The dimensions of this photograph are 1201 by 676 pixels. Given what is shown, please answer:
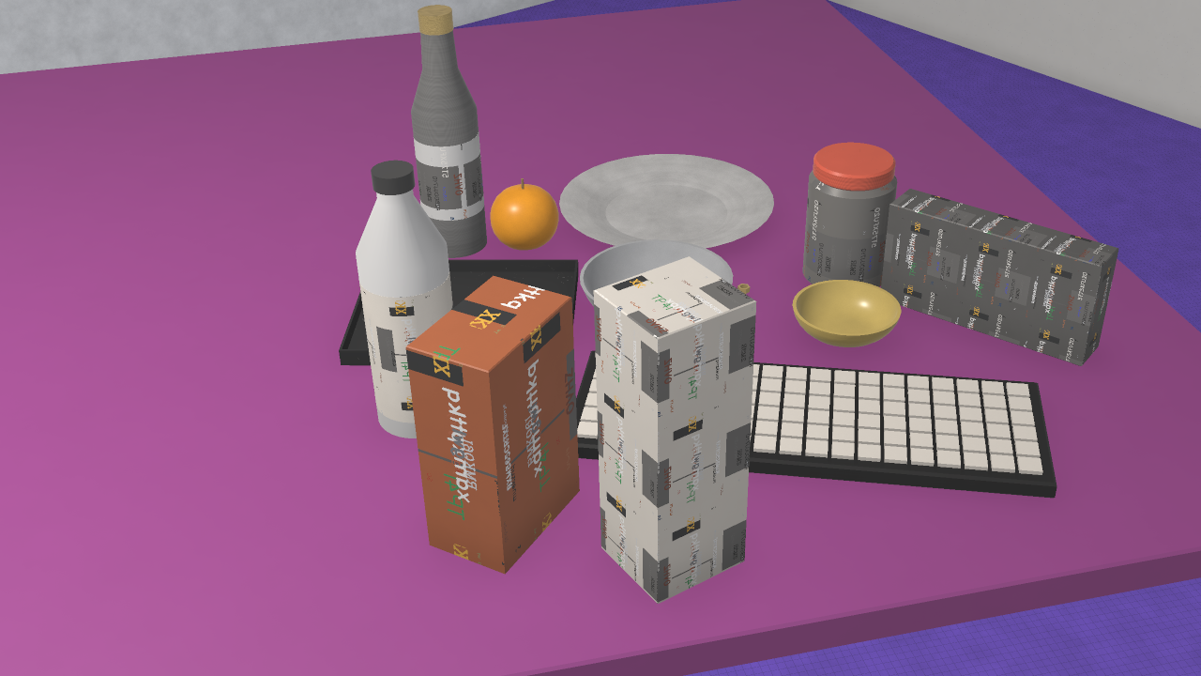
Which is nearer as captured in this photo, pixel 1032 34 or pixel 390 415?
pixel 390 415

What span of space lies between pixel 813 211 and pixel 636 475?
41.8 centimetres

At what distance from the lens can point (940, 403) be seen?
1.040m

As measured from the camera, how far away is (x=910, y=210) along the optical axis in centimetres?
114.3

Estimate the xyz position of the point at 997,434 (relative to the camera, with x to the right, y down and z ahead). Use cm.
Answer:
(29.5, 7.1, 100.6)

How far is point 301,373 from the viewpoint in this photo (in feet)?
3.694

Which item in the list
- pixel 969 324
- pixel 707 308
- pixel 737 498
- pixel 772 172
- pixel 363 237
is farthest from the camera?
pixel 772 172

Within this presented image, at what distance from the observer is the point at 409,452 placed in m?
1.032

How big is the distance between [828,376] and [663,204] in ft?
1.148

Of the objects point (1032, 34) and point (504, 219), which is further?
point (1032, 34)

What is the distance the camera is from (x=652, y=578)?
881 mm

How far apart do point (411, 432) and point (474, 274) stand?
248 millimetres

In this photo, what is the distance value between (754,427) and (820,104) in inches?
25.87

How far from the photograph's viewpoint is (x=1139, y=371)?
3.609 feet

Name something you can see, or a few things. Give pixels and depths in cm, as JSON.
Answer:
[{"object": "bowl", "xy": [846, 312], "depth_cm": 117.7}]

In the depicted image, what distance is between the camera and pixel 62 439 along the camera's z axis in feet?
3.462

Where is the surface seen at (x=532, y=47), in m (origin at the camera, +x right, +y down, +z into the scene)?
(-0.088, -0.375, 1.747)

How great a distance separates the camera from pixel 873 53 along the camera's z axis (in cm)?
170.1
